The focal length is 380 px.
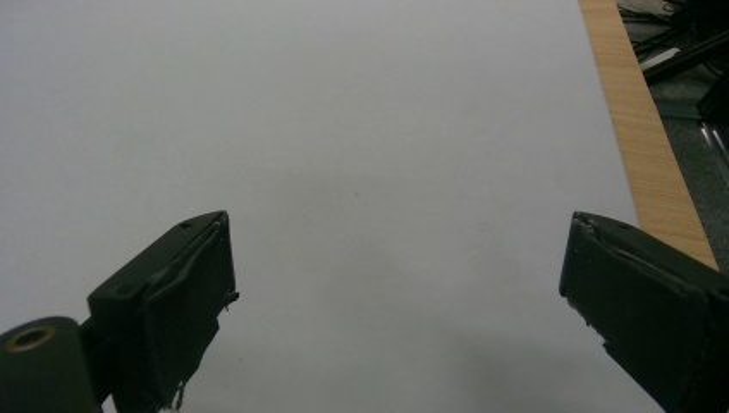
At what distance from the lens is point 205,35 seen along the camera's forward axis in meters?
0.254

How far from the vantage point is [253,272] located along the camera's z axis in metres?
0.146

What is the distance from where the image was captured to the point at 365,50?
0.234 metres

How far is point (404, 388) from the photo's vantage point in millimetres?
121

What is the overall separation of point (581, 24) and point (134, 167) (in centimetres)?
28.1

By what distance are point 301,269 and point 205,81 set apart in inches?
5.60

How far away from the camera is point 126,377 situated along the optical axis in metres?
0.061

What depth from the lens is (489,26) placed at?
9.67 inches

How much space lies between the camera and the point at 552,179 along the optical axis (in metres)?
0.169

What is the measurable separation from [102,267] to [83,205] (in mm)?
39

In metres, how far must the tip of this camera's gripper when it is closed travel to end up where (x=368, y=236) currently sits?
0.043

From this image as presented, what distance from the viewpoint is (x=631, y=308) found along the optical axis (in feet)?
0.237

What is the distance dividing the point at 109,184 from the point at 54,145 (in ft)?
0.161

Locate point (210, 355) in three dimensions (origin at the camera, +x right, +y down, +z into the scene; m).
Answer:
(-0.053, 0.051, 0.128)

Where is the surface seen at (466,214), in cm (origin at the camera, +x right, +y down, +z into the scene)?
(4.4, 0.3, 15.9)

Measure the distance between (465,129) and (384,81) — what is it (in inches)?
2.27

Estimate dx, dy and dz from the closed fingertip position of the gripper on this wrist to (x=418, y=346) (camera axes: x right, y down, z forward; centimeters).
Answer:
(1.0, 4.2, 1.6)

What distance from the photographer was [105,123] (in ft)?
0.662

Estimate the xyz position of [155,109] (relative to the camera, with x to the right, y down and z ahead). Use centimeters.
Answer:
(-11.6, -5.4, 20.8)

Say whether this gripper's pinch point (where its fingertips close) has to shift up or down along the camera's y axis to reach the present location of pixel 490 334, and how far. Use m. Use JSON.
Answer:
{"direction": "down", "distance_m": 0.038}

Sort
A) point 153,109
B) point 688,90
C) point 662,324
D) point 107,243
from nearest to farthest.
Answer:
point 662,324 → point 107,243 → point 153,109 → point 688,90

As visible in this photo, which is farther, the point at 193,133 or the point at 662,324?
the point at 193,133

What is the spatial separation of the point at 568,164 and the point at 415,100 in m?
0.083

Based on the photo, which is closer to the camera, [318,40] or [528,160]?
[528,160]

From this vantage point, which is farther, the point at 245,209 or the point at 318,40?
the point at 318,40

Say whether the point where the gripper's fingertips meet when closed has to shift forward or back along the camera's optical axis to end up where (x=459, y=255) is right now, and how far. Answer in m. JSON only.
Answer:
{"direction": "forward", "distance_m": 0.036}

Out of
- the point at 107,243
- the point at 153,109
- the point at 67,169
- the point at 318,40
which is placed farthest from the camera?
the point at 318,40
